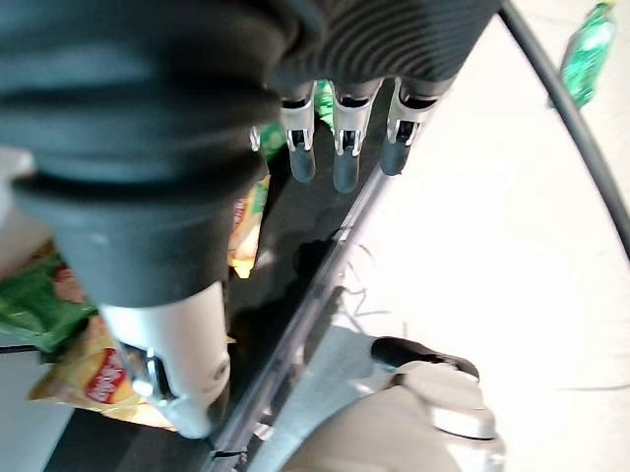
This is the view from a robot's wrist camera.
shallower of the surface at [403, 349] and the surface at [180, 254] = surface at [180, 254]
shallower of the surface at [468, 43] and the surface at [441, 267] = surface at [468, 43]
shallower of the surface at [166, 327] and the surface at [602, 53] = surface at [166, 327]
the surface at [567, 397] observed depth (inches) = 22.7
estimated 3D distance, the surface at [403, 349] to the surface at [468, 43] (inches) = 22.1
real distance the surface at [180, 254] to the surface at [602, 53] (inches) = 34.4
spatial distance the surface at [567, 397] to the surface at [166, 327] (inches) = 30.5
